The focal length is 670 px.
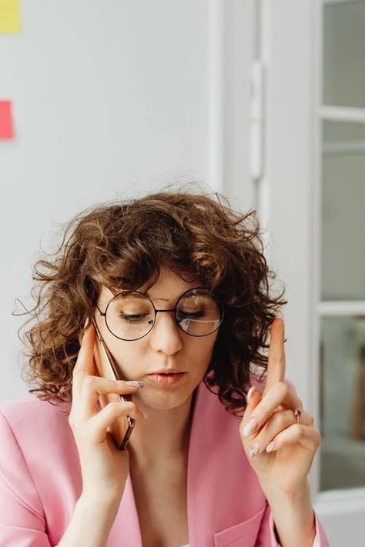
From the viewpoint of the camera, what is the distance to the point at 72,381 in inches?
41.6

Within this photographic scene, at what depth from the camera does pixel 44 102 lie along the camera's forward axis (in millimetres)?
1331

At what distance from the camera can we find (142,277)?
907 mm

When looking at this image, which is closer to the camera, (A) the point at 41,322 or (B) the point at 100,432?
(B) the point at 100,432

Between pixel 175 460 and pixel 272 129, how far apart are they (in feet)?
2.53

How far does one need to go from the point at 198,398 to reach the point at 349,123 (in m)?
0.86

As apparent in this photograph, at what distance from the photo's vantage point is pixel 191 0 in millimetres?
1430

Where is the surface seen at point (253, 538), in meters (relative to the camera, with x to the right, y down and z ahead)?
(0.12, 0.44, 1.12)

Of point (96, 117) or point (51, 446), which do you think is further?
point (96, 117)

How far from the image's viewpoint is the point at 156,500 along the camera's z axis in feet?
3.53

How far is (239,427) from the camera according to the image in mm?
1066

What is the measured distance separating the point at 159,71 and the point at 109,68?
4.3 inches

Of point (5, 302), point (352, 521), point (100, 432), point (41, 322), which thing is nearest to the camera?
point (100, 432)

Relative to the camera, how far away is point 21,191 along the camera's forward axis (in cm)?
132

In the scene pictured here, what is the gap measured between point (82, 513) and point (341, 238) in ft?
3.35

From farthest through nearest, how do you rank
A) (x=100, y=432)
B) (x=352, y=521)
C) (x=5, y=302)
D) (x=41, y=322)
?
(x=352, y=521) > (x=5, y=302) > (x=41, y=322) > (x=100, y=432)

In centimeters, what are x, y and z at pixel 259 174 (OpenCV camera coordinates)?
(17, -22, 150)

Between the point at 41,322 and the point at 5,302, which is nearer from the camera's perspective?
the point at 41,322

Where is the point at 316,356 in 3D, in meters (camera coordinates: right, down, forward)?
(0.32, 0.20, 1.59)

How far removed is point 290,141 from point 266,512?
81cm

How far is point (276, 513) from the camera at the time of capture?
3.43 feet

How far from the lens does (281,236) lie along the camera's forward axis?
1521mm

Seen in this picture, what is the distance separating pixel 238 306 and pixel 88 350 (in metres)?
0.24
